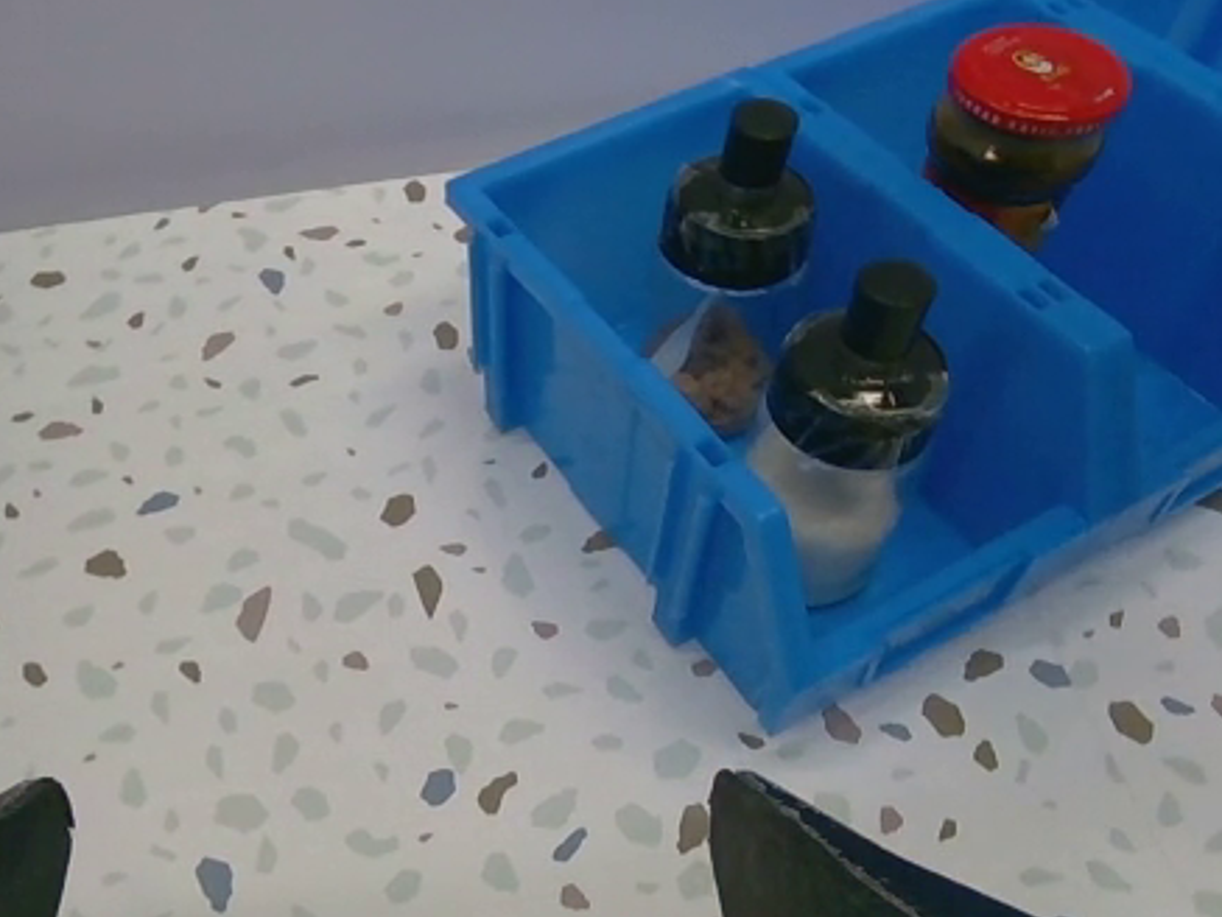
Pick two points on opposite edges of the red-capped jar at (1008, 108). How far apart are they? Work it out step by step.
True size ≈ 6.6 cm
Edge pixels: (950, 70), (1092, 165)
Size in pixels = √((1092 − 950)² + (165 − 70)²) = 171 px
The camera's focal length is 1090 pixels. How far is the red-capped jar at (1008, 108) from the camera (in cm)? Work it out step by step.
Distance from the camera = focal length × true size ÷ size in pixels = 1090 × 6.6 ÷ 171 = 42.1 cm
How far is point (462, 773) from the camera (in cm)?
41.7
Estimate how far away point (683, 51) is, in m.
0.62
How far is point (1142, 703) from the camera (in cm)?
42.1
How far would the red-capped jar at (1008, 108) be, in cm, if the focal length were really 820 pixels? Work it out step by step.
Distance from the camera = focal length × true size ÷ size in pixels = 820 × 6.6 ÷ 171 = 31.6 cm
